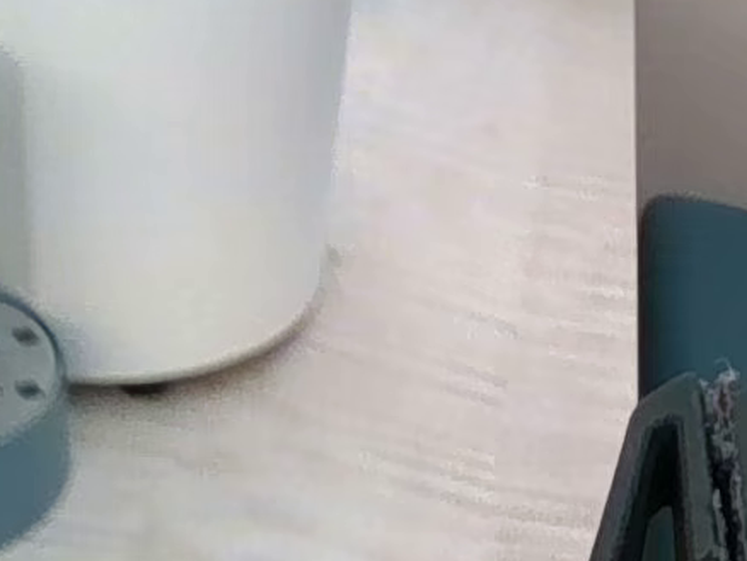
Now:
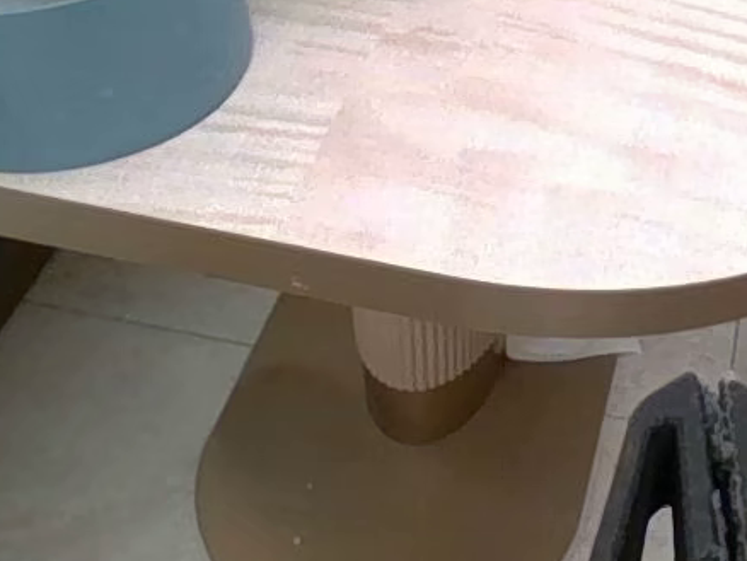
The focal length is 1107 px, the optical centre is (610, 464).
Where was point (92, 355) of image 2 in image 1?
out of view
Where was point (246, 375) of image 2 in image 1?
out of view
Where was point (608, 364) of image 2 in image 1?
out of view
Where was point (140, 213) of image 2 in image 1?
out of view
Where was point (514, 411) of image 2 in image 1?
out of view
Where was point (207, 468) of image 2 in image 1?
out of view
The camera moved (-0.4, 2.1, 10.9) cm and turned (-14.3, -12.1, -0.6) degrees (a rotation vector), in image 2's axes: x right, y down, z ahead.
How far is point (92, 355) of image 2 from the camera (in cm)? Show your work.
Same point in image 1: out of view, so can't triangulate
Estimated depth ≈ 118.4 cm
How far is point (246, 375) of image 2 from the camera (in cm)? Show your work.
Same point in image 1: out of view, so can't triangulate
Estimated depth ≈ 117.7 cm
